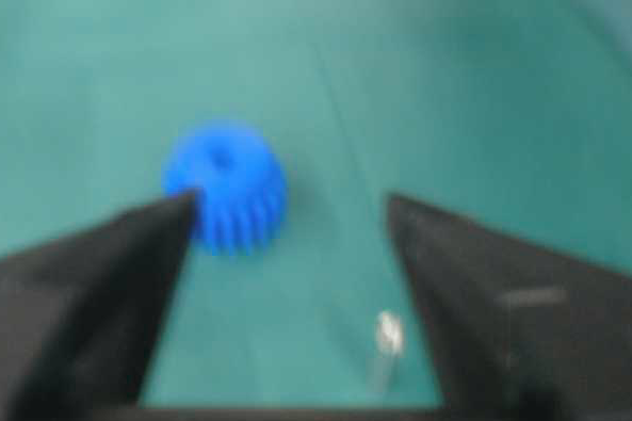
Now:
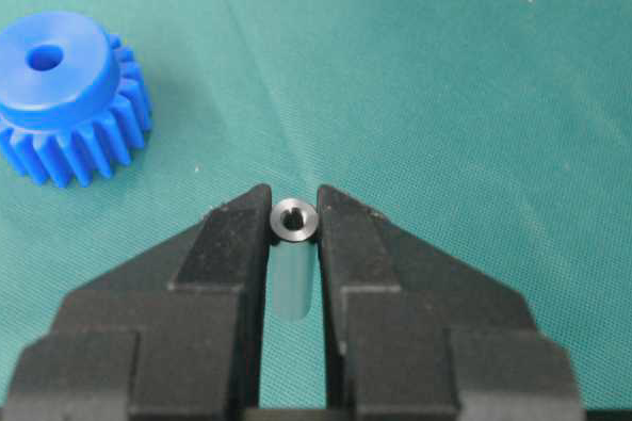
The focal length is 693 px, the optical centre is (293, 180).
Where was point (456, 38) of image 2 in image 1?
[524, 183]
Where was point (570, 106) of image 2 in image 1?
[613, 244]
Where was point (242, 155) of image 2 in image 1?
[352, 249]
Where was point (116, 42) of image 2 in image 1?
[270, 153]
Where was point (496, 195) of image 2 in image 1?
hidden
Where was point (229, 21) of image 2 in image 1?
[347, 150]
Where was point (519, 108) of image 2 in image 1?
[572, 240]
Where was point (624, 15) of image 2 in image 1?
out of view
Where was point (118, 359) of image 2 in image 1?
on the gripper
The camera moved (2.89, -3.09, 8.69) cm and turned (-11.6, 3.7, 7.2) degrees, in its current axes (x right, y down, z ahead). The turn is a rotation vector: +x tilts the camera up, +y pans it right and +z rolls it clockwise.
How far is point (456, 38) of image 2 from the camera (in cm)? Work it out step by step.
Match in image 1: (524, 183)
Lens distortion: small
Corrected for the turn = (524, 183) rotated by (11.6, -3.7, -7.2) degrees = (470, 16)
Disparity in y = 16 - 38 = -22 px
Pixels from centre = 16 - 180 = -164 px
Depth = (focal length · move down - pixels from centre · move ahead) / disparity = (693 · (-3.09) - (-164) · 8.69) / (-22) = (-2141.37 - (-1425.16)) / (-22) = -716.21 / (-22) = 32.6 cm
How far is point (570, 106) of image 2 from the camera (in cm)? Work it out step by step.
Match in image 1: (613, 244)
Lens distortion: small
Corrected for the turn = (613, 244) rotated by (11.6, -3.7, -7.2) degrees = (559, 67)
Disparity in y = 67 - 106 = -39 px
Pixels from centre = 67 - 180 = -113 px
Depth = (focal length · move down - pixels from centre · move ahead) / disparity = (693 · (-3.09) - (-113) · 8.69) / (-39) = (-2141.37 - (-981.97)) / (-39) = -1159.4 / (-39) = 29.7 cm
